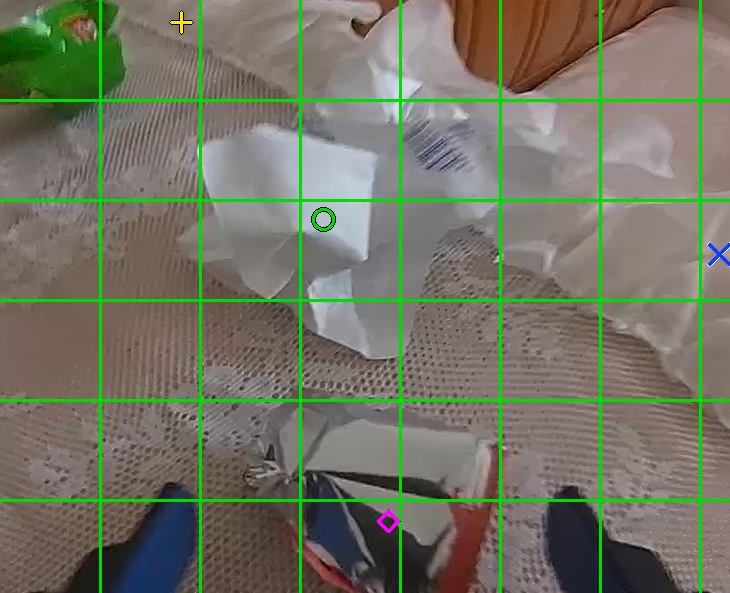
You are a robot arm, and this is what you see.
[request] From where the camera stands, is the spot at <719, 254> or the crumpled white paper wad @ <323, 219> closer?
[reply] The crumpled white paper wad @ <323, 219> is closer to the camera.
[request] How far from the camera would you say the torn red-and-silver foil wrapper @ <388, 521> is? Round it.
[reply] I'd say 0.10 m.
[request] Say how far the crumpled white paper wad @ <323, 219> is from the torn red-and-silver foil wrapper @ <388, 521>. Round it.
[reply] Around 0.06 m, point to point.
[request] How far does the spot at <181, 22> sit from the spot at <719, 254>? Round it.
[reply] Roughly 0.28 m in a straight line.
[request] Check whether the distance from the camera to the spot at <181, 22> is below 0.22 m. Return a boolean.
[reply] false
